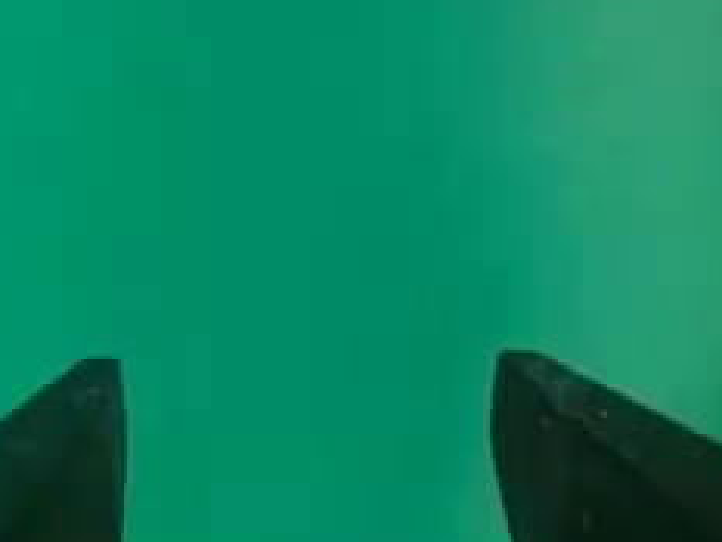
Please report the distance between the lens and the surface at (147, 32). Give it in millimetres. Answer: 278 mm
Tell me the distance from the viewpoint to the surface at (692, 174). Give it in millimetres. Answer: 271 mm
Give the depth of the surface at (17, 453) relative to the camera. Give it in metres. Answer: 0.078 m
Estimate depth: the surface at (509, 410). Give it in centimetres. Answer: 10.6 cm
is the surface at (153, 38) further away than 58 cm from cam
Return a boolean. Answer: False
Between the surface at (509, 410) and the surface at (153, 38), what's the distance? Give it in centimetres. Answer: 20.3 cm
